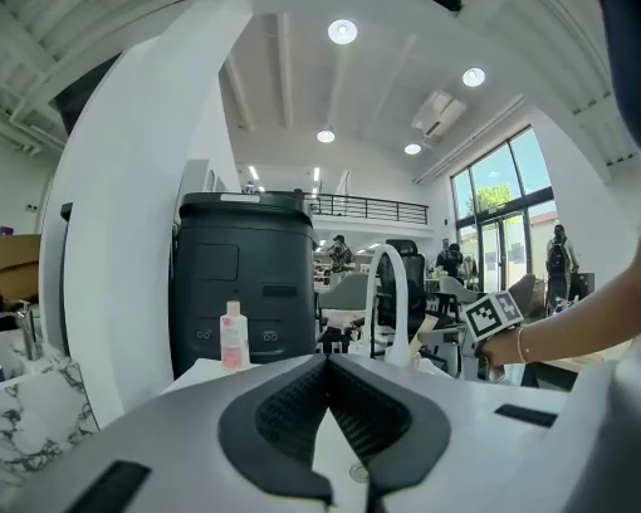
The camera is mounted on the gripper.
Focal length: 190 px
The camera sees the spot at pixel (309, 170) at a depth of 6.1 m.
The scene depth at the spot at pixel (459, 127) is 4.0 m.
Checking the spot at pixel (366, 336) against the spot at pixel (206, 190), the one with less depth is the spot at pixel (366, 336).
